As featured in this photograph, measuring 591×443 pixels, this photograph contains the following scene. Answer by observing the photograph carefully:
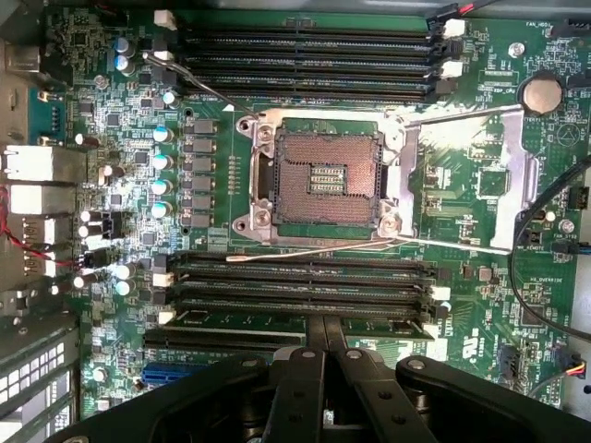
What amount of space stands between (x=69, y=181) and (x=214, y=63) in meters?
0.10

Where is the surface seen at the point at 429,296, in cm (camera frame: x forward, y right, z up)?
(19.3, 7.2, -3.8)

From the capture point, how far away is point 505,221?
5.80 inches

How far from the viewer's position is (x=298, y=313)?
206mm

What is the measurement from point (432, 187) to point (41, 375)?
229 mm

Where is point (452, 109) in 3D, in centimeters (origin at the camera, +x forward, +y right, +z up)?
(19.8, 8.6, 6.4)

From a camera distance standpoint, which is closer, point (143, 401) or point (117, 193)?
point (143, 401)

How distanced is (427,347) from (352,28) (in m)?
0.18

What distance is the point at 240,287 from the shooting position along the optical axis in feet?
0.68

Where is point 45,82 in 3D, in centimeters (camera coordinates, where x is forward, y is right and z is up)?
(19.6, -13.6, 7.8)

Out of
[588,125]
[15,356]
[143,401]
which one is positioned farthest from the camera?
[588,125]

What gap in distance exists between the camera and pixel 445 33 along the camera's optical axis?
183mm

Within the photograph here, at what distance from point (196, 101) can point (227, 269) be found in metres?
0.10

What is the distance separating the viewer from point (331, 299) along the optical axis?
0.20m

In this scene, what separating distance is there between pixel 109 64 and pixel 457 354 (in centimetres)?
25.8

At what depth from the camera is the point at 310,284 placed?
0.667 feet

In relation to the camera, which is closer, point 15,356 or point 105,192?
point 15,356

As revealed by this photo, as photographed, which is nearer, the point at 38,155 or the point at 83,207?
the point at 38,155

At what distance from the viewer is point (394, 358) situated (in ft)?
0.69

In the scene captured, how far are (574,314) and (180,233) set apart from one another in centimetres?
22.8

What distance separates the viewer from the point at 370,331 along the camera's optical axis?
0.627ft

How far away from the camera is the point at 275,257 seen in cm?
20.3

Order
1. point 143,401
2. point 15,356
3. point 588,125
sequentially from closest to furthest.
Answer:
1. point 143,401
2. point 15,356
3. point 588,125
